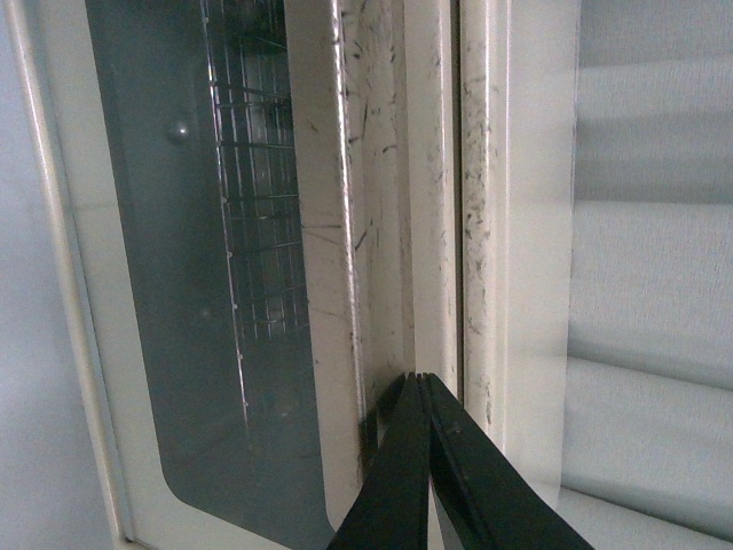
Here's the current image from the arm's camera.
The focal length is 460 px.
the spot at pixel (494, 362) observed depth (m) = 0.106
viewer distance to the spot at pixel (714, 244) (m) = 0.240
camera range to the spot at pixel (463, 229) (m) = 0.100
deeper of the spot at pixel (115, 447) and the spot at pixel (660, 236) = spot at pixel (660, 236)
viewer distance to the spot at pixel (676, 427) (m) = 0.268
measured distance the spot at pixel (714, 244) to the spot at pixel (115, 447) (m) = 0.312
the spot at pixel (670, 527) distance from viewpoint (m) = 0.285
